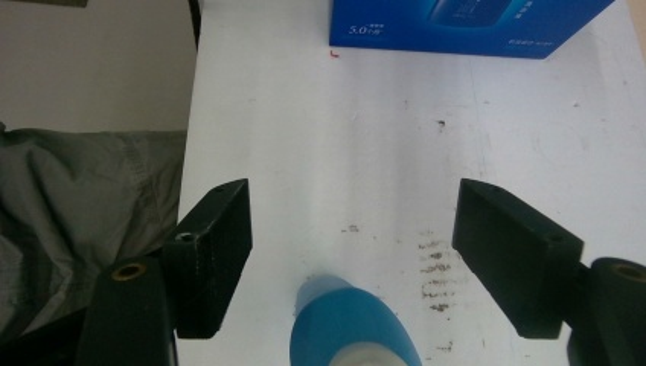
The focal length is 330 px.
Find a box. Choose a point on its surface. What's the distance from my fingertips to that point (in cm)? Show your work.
Where the fingertips would meet: at (348, 202), depth ~ 11.2 cm
Box: at (512, 28), depth ~ 32.3 cm
Forward = object depth - fingertip depth = 32.3 - 11.2 = 21.1 cm
Right of the fingertips ~ 17.8 cm
Down from the fingertips ~ -15.8 cm
Straight-line distance = sqrt(forward**2 + right**2 + down**2) = sqrt(21.1**2 + 17.8**2 + (-15.8)**2) = 31.8 cm
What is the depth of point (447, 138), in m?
0.337
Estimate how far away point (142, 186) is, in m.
0.409
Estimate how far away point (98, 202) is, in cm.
38.8
